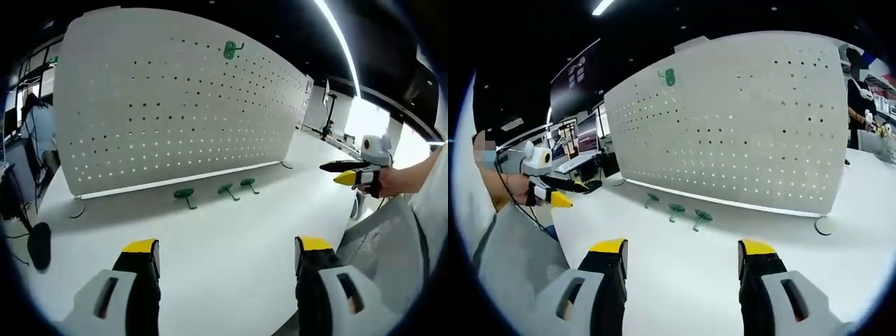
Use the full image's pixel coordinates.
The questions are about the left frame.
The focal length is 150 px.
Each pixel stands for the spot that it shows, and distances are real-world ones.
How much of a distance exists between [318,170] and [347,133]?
16.578 feet

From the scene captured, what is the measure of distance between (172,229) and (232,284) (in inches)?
5.15

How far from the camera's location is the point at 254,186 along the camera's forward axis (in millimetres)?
391

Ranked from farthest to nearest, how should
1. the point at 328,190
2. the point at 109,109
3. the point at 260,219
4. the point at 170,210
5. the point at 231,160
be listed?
the point at 328,190 > the point at 231,160 > the point at 260,219 > the point at 170,210 > the point at 109,109

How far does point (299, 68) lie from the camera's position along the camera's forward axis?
3341 mm

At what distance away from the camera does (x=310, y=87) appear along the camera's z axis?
12.611ft

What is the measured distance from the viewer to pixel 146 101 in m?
0.21

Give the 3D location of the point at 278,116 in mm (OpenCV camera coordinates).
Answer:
(168, -174, 435)

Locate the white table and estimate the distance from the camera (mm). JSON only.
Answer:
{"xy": [231, 231], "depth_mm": 247}

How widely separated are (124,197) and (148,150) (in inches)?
4.44

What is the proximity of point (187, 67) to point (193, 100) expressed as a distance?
0.07 metres

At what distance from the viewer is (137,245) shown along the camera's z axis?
81mm

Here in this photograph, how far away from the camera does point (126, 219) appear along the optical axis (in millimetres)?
210

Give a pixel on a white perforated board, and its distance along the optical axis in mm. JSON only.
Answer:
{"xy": [174, 105], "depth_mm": 246}

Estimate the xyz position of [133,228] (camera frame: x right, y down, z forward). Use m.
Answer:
(-0.156, 0.097, 0.201)

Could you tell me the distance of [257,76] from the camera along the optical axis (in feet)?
1.02

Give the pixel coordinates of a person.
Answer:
(35, 126)

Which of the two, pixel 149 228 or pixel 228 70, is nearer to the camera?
pixel 149 228

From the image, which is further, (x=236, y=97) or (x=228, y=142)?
(x=228, y=142)

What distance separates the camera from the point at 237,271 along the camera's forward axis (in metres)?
0.18
